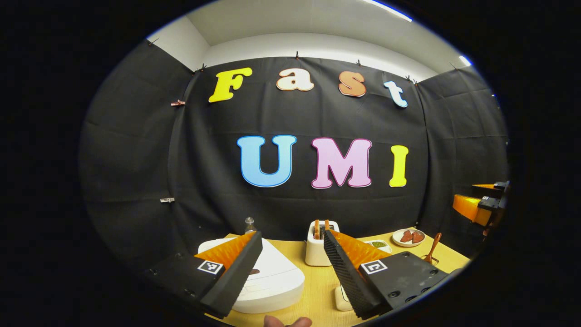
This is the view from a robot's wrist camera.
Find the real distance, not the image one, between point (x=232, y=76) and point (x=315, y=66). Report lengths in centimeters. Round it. ~59 centimetres.
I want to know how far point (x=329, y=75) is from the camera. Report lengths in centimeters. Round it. ~76 centimetres.
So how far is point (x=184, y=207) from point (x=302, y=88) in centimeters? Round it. ~114 centimetres.
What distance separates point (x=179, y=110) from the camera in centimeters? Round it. ~74 centimetres.
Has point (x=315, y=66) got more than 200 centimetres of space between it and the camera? No.
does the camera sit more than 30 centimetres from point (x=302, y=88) Yes.
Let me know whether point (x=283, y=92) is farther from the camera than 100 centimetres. No.
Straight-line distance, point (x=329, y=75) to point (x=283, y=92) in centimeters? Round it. ~35 centimetres.
